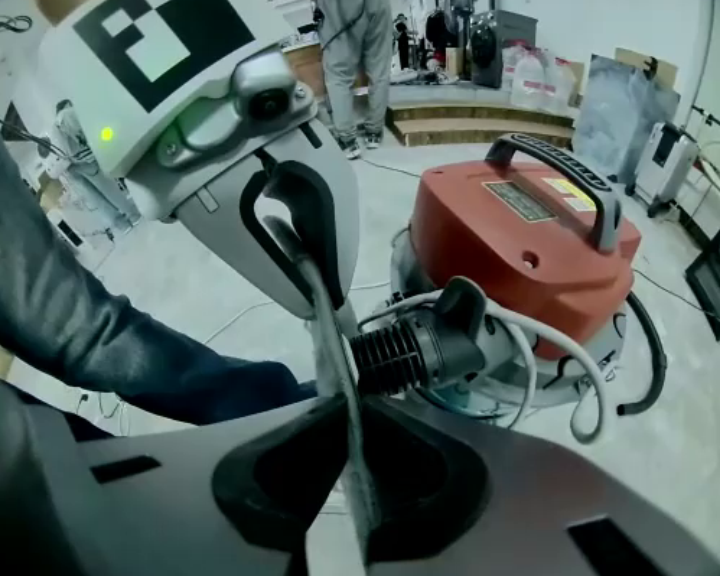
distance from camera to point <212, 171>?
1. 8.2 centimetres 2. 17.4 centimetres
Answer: 1
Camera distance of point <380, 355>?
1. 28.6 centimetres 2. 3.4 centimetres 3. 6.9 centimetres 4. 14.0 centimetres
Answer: 4
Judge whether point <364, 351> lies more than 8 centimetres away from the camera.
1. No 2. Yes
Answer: 2
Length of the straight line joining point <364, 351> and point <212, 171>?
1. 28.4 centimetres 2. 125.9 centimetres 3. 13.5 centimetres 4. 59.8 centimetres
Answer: 3
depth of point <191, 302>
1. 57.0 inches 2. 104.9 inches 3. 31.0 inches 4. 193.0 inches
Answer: 3
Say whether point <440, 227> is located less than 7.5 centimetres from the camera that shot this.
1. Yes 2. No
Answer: 2
